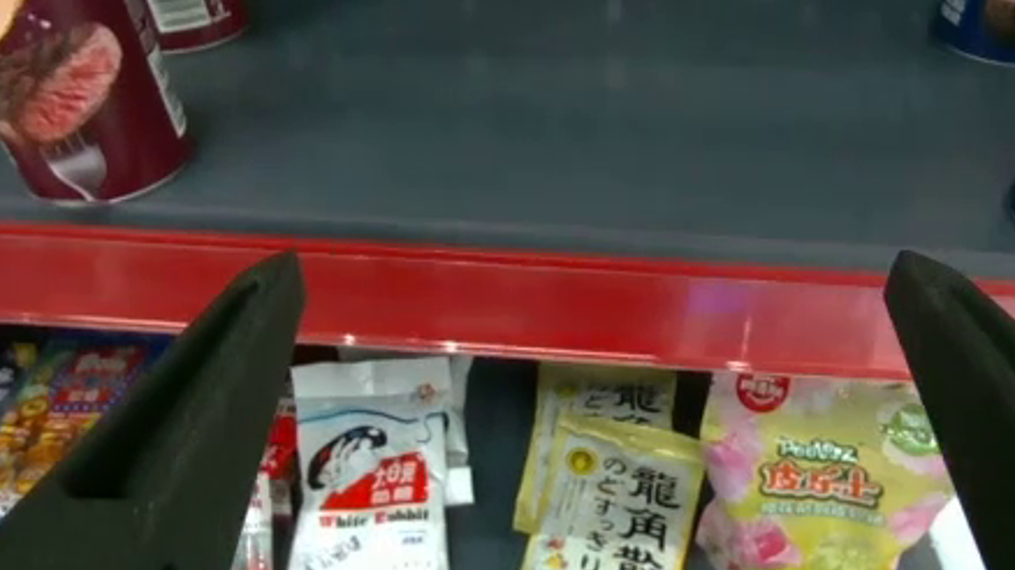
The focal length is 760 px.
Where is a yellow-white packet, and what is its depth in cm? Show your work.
Position in the image: (610, 543)
Edges: (543, 511), (686, 551)
Size in pixels = sqrt((686 - 543)**2 + (551 - 511)**2) = 148 px
Real size ~ 12.6 cm
Distance from the camera = focal length * real size / size in pixels = 760 * 12.6 / 148 = 64.7 cm
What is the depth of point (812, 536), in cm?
58.1
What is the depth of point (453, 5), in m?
0.418
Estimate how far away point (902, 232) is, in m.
0.277
